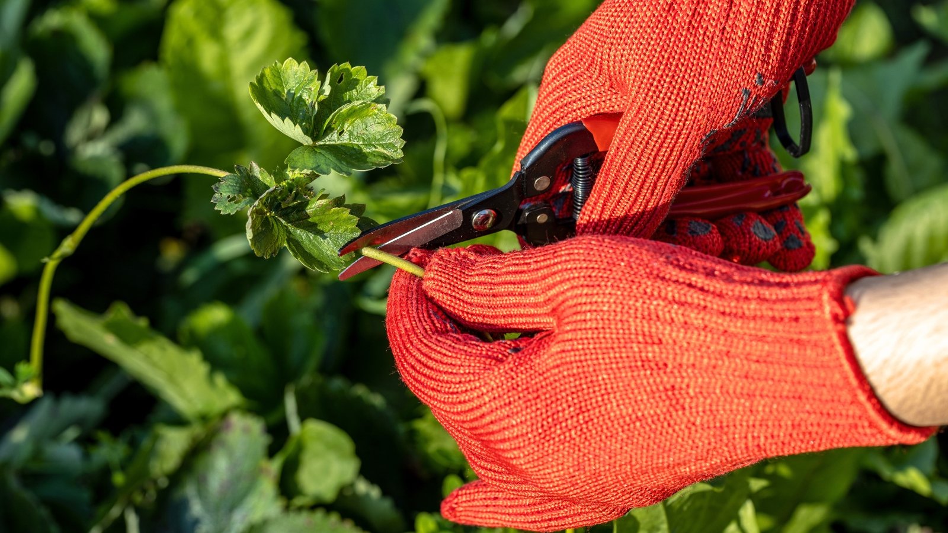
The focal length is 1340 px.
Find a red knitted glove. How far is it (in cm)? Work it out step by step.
Location: (625, 373)
Opposite edges: (401, 373), (932, 430)
Size in the image = sqrt((932 - 401)**2 + (430 - 373)**2) = 534 px
Physical size ~ 16.8 cm
Depth = focal length * physical size / size in the image = 1340 * 16.8 / 534 = 42.2 cm
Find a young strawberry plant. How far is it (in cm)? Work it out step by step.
Location: (282, 192)
Opposite edges: (0, 373), (387, 100)
Size in the image = sqrt((387 - 0)**2 + (373 - 100)**2) = 474 px
Physical size ~ 15.8 cm
Depth = focal length * physical size / size in the image = 1340 * 15.8 / 474 = 44.7 cm
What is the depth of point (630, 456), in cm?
42.3
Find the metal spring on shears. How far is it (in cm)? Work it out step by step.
Location: (581, 183)
Opposite edges: (576, 219), (585, 156)
Size in the image = sqrt((585 - 576)**2 + (219 - 156)**2) = 64 px
Physical size ~ 2.3 cm
Depth = focal length * physical size / size in the image = 1340 * 2.3 / 64 = 48.2 cm
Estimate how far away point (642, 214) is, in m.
0.47
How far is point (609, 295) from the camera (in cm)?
41.9
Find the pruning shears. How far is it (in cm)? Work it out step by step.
Location: (540, 178)
Opposite edges: (339, 250), (809, 144)
Size in the image = sqrt((809 - 339)**2 + (250 - 144)**2) = 482 px
Physical size ~ 17.1 cm
Depth = focal length * physical size / size in the image = 1340 * 17.1 / 482 = 47.5 cm
